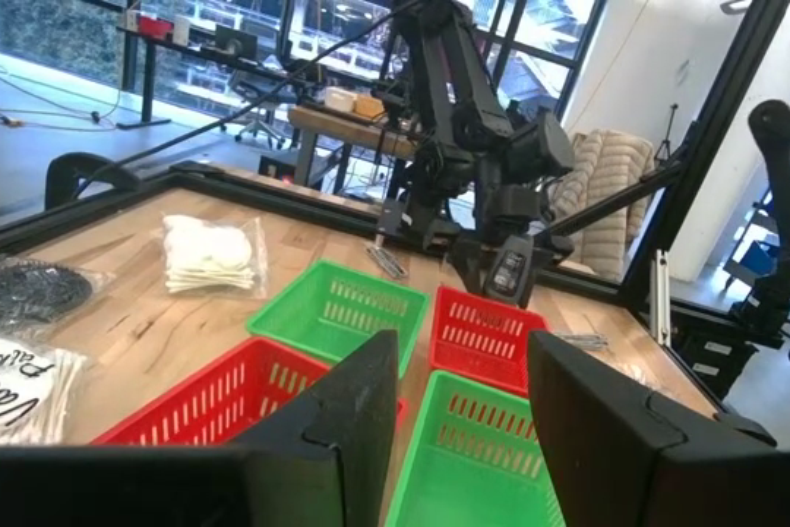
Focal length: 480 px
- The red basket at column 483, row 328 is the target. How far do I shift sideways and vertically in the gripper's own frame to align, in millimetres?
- right by 50mm / down by 177mm
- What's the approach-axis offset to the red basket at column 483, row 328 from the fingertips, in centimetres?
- 35.6cm
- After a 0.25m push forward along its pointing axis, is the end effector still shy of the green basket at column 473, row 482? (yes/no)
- no
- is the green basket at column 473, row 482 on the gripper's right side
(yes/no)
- yes
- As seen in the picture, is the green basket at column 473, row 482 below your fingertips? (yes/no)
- yes
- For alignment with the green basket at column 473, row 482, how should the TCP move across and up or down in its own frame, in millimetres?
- right by 22mm / down by 194mm
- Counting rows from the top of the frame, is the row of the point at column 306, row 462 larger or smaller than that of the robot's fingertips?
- larger
